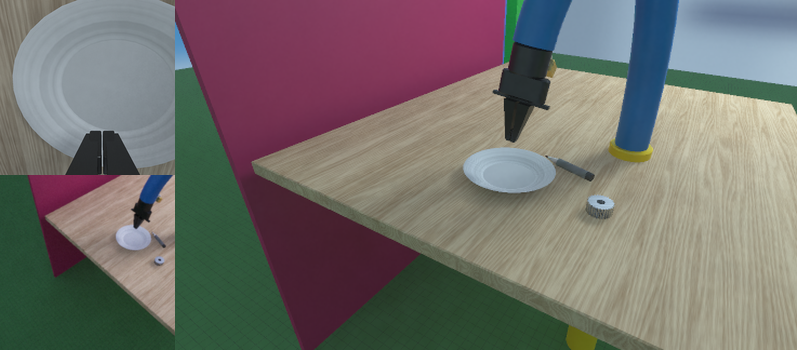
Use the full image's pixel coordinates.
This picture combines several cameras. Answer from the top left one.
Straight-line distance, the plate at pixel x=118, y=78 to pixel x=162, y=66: 37 mm.
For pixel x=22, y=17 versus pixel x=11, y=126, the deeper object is pixel x=11, y=126.
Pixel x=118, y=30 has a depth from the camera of 169 mm.
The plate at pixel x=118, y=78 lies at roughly 198 mm from the camera.
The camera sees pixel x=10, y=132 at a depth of 267 mm.
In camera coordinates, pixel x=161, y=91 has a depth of 199 mm.
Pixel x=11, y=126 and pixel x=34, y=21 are 129 mm apart.
